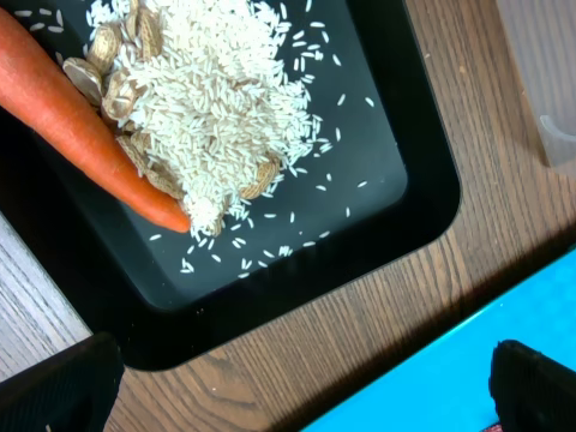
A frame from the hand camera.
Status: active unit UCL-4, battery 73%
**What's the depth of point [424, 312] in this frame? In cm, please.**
about 25.1 centimeters

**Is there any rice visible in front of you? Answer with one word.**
Yes

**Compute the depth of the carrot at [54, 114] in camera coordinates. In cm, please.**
about 16.8 centimeters

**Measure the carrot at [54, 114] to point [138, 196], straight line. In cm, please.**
about 4.8 centimeters

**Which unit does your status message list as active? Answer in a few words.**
UCL-4

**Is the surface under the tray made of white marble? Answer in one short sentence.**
No, the surface has a brown wood-grain look.

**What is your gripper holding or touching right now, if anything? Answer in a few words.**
Nothing, it looks empty.

